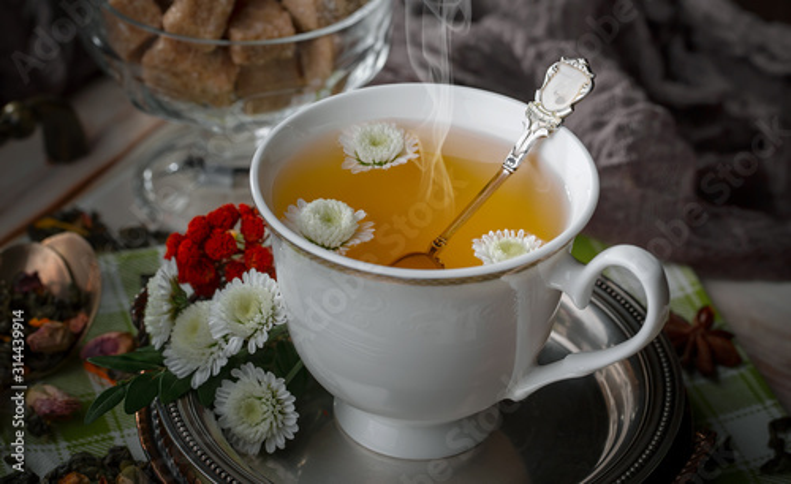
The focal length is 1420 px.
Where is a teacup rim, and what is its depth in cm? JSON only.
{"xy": [424, 272], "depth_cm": 33.6}
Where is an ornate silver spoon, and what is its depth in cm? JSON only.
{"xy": [537, 128], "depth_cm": 38.4}
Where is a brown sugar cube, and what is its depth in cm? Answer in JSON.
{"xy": [190, 71], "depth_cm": 50.8}
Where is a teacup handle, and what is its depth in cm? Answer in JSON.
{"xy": [581, 299], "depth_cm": 36.1}
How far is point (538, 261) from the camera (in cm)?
34.6
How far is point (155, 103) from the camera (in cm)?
53.4
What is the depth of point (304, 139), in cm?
39.1
